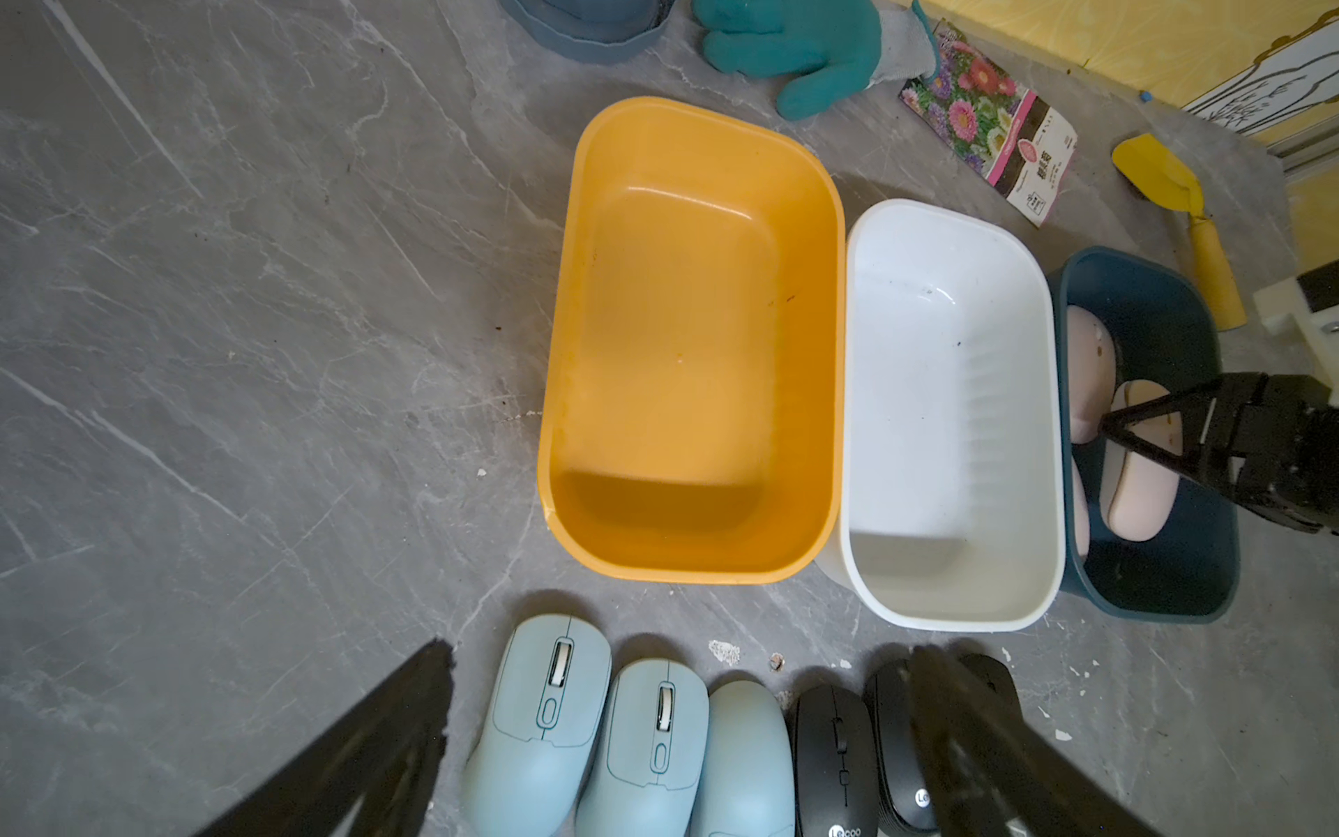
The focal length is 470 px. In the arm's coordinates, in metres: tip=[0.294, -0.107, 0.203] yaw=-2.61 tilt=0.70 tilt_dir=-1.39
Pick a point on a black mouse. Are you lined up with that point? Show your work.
Black mouse: pixel (834, 730)
Spot straight below the gripper: (595, 573)
Offset right in the picture ≈ 0.152 m
Offset up in the picture ≈ -0.099 m
Picture right, in the arm's axes = (cos(yaw), sin(yaw)) = (cos(-2.61), sin(-2.61)) = (-0.862, -0.507)
Picture up, in the arm's axes = (-sin(yaw), cos(yaw)) = (0.507, -0.862)
Move = offset right × picture right + offset up × picture up = 0.152 × (-0.862, -0.507) + (-0.099) × (0.507, -0.862) = (-0.181, 0.008) m
New position = tip + move = (0.294, -0.107) + (-0.181, 0.008) = (0.113, -0.099) m
Distance to move = √((-0.181)² + 0.008²) = 0.181 m
Lined up (within 0.02 m)? 0.181 ≥ 0.02, so no
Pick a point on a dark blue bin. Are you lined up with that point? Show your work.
Dark blue bin: pixel (1164, 579)
Spot straight below the gripper: (595, 573)
Offset right in the picture ≈ 0.423 m
Offset up in the picture ≈ -0.026 m
Picture right, in the arm's axes = (cos(yaw), sin(yaw)) = (cos(-2.61), sin(-2.61)) = (-0.862, -0.507)
Picture up, in the arm's axes = (-sin(yaw), cos(yaw)) = (0.507, -0.862)
Move = offset right × picture right + offset up × picture up = 0.423 × (-0.862, -0.507) + (-0.026) × (0.507, -0.862) = (-0.378, -0.192) m
New position = tip + move = (0.294, -0.107) + (-0.378, -0.192) = (-0.084, -0.299) m
Distance to move = √((-0.378)² + (-0.192)²) = 0.424 m
Lined up (within 0.02 m)? 0.424 ≥ 0.02, so no
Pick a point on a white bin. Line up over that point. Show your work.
White bin: pixel (946, 545)
Spot straight below the gripper: (595, 573)
Offset right in the picture ≈ 0.263 m
Offset up in the picture ≈ 0.000 m
Picture right, in the arm's axes = (cos(yaw), sin(yaw)) = (cos(-2.61), sin(-2.61)) = (-0.862, -0.507)
Picture up, in the arm's axes = (-sin(yaw), cos(yaw)) = (0.507, -0.862)
Move = offset right × picture right + offset up × picture up = 0.263 × (-0.862, -0.507) + 0.000 × (0.507, -0.862) = (-0.227, -0.133) m
New position = tip + move = (0.294, -0.107) + (-0.227, -0.133) = (0.067, -0.240) m
Distance to move = √((-0.227)² + (-0.133)²) = 0.263 m
Lined up before the move (within 0.02 m)? 0.263 ≥ 0.02, so no
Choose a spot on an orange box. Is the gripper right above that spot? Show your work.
Orange box: pixel (690, 437)
Spot straight below the gripper: (595, 573)
Offset right in the picture ≈ 0.067 m
Offset up in the picture ≈ 0.069 m
Picture right, in the arm's axes = (cos(yaw), sin(yaw)) = (cos(-2.61), sin(-2.61)) = (-0.862, -0.507)
Picture up, in the arm's axes = (-sin(yaw), cos(yaw)) = (0.507, -0.862)
Move = offset right × picture right + offset up × picture up = 0.067 × (-0.862, -0.507) + 0.069 × (0.507, -0.862) = (-0.023, -0.093) m
New position = tip + move = (0.294, -0.107) + (-0.023, -0.093) = (0.271, -0.200) m
Distance to move = √((-0.023)² + (-0.093)²) = 0.096 m
Lined up (within 0.02 m)? 0.096 ≥ 0.02, so no
